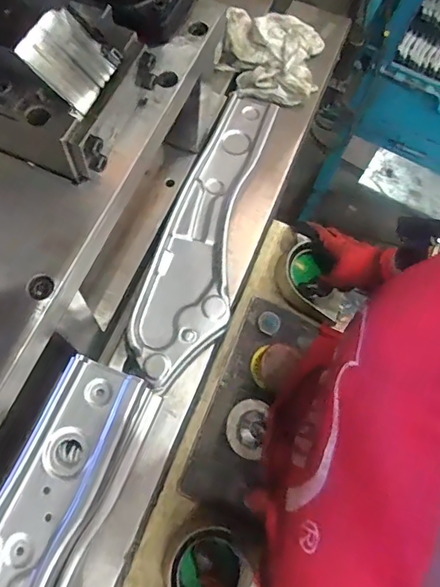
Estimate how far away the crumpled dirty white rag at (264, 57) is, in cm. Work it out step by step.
Edge pixels: (216, 67), (316, 86)
True size ≈ 16.5 cm
Size in pixels = √((316 - 216)² + (86 - 67)²) = 102 px
Focal length ≈ 480 px
Distance from the camera = focal length · true size / size in pixels = 480 · 16.5 / 102 = 77.6 cm
